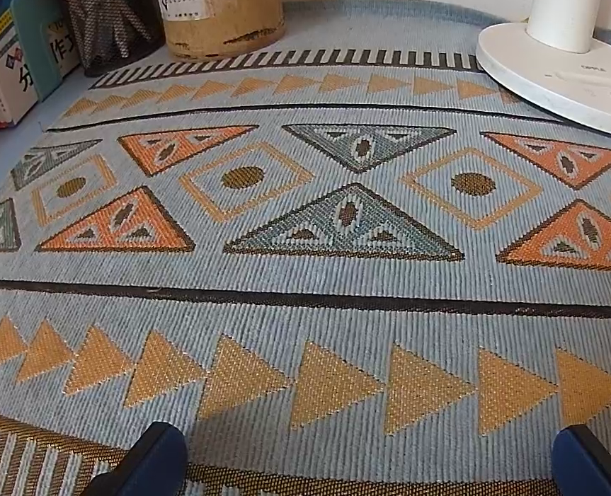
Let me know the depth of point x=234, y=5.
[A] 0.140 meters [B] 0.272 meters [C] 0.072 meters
B

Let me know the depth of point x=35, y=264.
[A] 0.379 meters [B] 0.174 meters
B

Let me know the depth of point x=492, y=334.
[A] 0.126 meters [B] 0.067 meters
A

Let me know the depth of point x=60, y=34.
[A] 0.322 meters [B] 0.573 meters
A

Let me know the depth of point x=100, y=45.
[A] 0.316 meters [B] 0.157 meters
A

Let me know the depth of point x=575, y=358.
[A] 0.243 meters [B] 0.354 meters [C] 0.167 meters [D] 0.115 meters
D

